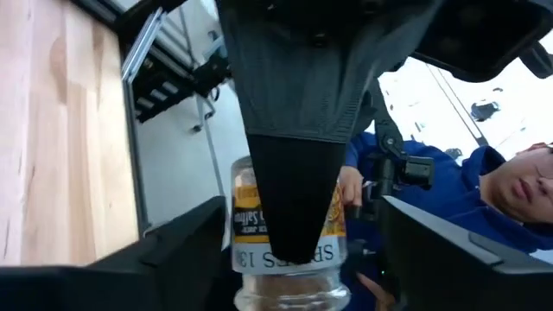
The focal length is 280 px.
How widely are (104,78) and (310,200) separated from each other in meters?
0.52

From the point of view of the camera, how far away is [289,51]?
0.07m

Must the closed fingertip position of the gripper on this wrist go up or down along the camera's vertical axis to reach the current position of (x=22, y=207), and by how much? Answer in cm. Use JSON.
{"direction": "down", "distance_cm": 3.2}

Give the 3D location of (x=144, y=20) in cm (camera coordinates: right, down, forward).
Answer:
(-26.0, -26.7, 53.8)

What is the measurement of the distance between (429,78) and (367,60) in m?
3.96

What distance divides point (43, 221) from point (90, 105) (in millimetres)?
194

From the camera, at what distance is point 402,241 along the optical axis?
89mm

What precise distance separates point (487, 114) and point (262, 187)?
3.76 meters

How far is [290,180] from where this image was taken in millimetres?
74

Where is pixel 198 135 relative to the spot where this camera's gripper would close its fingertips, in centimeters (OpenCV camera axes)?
(-68.9, -21.2, 224.3)

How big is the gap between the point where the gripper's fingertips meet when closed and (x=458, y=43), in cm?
9.7

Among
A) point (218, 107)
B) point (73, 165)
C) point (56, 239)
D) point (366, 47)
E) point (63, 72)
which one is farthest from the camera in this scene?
point (218, 107)

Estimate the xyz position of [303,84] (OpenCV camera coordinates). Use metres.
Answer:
(0.006, -0.019, 0.073)

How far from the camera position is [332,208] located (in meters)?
0.09

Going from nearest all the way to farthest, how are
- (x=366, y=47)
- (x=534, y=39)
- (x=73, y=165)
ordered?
(x=366, y=47), (x=534, y=39), (x=73, y=165)

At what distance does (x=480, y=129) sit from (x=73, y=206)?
12.096 ft

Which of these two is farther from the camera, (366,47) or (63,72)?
(63,72)

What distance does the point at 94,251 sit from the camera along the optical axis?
330 millimetres

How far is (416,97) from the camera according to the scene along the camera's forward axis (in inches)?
138.21

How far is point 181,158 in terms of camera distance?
2009mm

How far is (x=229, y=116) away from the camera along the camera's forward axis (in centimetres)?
315.2

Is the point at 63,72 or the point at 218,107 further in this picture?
the point at 218,107

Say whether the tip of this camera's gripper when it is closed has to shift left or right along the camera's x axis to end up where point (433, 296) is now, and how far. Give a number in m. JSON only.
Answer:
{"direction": "right", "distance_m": 0.032}

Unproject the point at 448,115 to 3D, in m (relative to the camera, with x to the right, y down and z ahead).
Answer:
(1.987, -0.503, 3.266)

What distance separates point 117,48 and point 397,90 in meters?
3.73

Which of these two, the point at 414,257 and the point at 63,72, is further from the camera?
the point at 63,72

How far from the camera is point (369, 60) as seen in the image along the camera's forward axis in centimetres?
6.8
